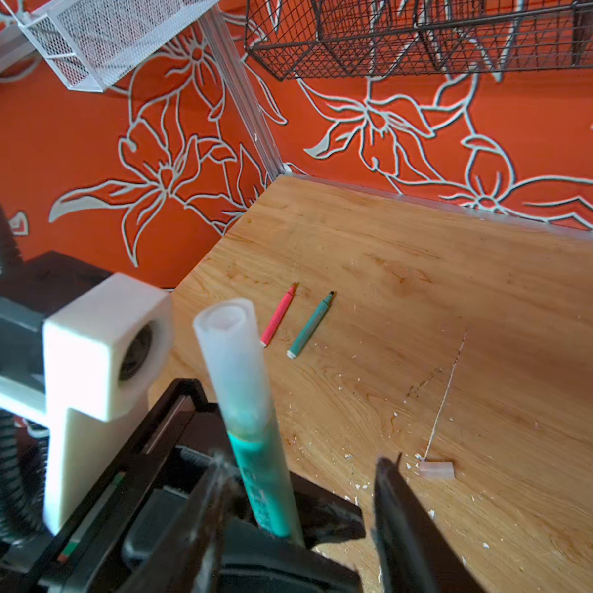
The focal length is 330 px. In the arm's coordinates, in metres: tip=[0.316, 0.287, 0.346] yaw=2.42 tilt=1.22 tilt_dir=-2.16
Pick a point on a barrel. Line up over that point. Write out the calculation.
Barrel: pixel (263, 482)
Where the gripper would land: (343, 510)
Error right in the image ≈ -0.014 m
Error up in the image ≈ 0.002 m
Image right, in the arm's axes = (cos(yaw), sin(yaw)) = (cos(2.42), sin(2.42)) = (-0.751, 0.661)
Image up, in the arm's axes = (-sin(yaw), cos(yaw)) = (-0.661, -0.751)
Move = error right × image right + error up × image up = -0.014 × (-0.751, 0.661) + 0.002 × (-0.661, -0.751) = (0.009, -0.011) m
Target = tip + move = (0.316, 0.287) + (0.009, -0.011) = (0.325, 0.276) m
Distance to move = √(0.009² + (-0.011)²) = 0.014 m
Lined up before the move (within 0.02 m)? 0.014 < 0.02, so yes
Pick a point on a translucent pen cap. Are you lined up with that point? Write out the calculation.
Translucent pen cap: pixel (232, 360)
Where the gripper would land: (343, 510)
Error right in the image ≈ -0.005 m
Error up in the image ≈ 0.019 m
Image right, in the arm's axes = (cos(yaw), sin(yaw)) = (cos(2.42), sin(2.42)) = (-0.751, 0.661)
Image up, in the arm's axes = (-sin(yaw), cos(yaw)) = (-0.661, -0.751)
Move = error right × image right + error up × image up = -0.005 × (-0.751, 0.661) + 0.019 × (-0.661, -0.751) = (-0.009, -0.018) m
Target = tip + move = (0.316, 0.287) + (-0.009, -0.018) = (0.307, 0.269) m
Distance to move = √((-0.009)² + (-0.018)²) = 0.02012 m
Lined up (within 0.02 m)? 0.02012 ≥ 0.02, so no
